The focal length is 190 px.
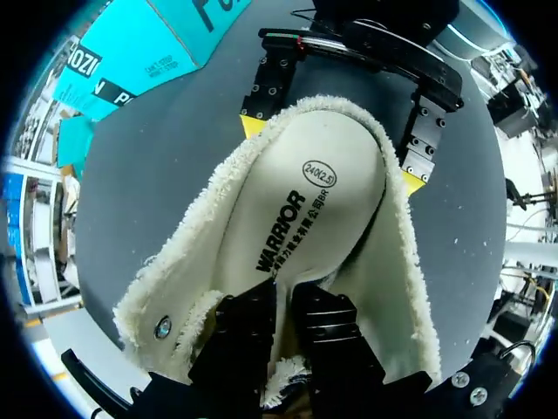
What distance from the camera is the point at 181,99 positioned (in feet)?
0.50

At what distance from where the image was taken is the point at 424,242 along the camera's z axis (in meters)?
0.11

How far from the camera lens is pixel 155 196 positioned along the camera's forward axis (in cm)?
14.6

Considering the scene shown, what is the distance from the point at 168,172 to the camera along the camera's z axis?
14.6cm

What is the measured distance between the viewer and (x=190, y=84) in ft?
0.50

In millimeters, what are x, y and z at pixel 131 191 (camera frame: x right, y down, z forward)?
(-170, -25, 154)

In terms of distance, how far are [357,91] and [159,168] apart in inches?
7.74

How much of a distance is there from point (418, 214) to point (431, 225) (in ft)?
0.05

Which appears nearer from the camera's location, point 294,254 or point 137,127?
point 294,254

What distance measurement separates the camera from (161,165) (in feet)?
0.49

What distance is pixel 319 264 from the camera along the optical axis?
96mm

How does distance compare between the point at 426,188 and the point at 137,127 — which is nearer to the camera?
the point at 426,188

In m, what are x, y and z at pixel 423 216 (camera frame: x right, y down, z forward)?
(0.105, 0.001, 0.109)

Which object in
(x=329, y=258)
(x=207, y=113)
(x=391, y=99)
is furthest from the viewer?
(x=207, y=113)

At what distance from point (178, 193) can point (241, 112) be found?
0.287 feet

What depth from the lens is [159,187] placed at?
0.480 feet

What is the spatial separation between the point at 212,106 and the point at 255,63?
0.218ft
